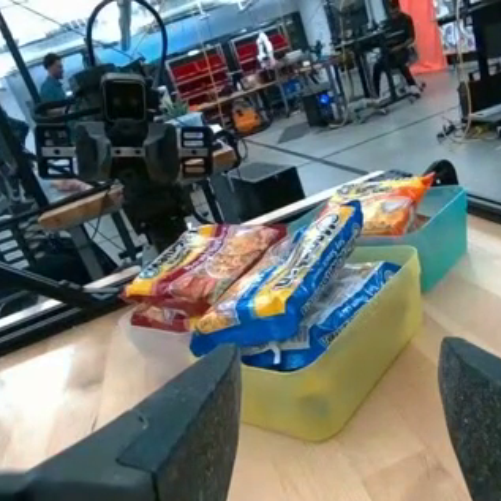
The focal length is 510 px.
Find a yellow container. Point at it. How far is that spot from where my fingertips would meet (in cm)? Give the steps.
Where the fingertips would meet: pixel (339, 371), depth: about 10.9 cm
Yellow container: pixel (299, 403), depth: about 34.6 cm
Forward = object depth - fingertip depth = 34.6 - 10.9 = 23.7 cm
Right of the fingertips: about -0.4 cm
Down from the fingertips: about 6.2 cm
Straight-line distance = sqrt(forward^2 + right^2 + down^2) = sqrt(23.7^2 + (-0.4)^2 + 6.2^2) = 24.5 cm
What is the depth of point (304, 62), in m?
4.669
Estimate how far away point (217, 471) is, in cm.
8.5
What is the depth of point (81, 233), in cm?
213.9
